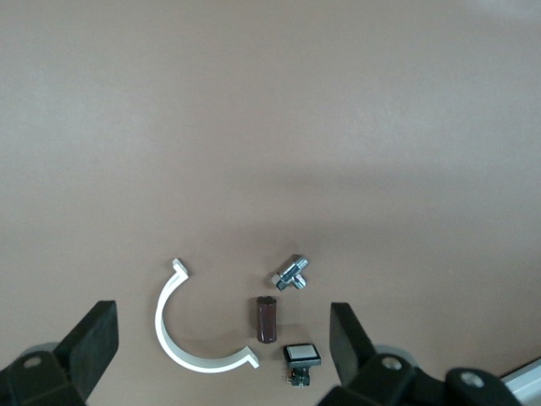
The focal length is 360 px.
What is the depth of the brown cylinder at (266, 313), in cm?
52.4
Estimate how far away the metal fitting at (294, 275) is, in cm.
52.6
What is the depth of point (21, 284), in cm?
49.1
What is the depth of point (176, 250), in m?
0.515
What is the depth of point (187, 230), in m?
0.514
